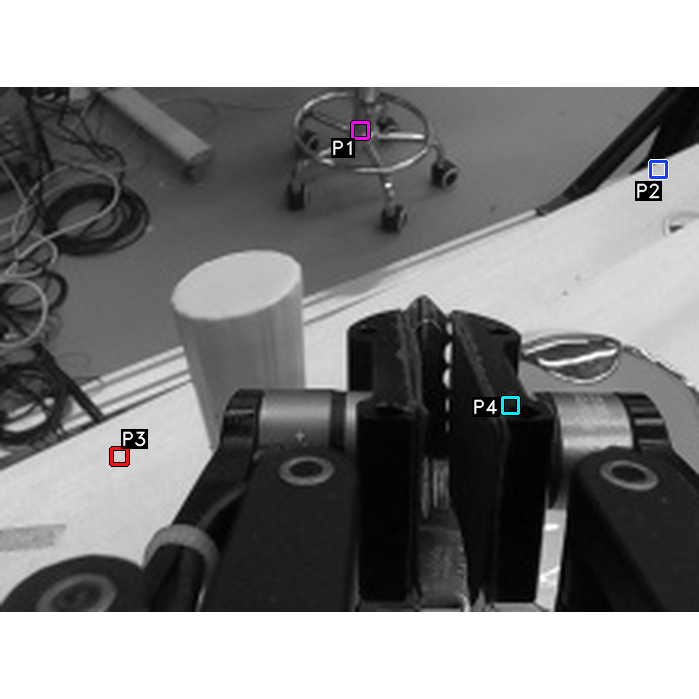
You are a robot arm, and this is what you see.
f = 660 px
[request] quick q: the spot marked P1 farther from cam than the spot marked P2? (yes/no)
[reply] yes
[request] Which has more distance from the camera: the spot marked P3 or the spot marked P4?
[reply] The spot marked P3 lies farther out.
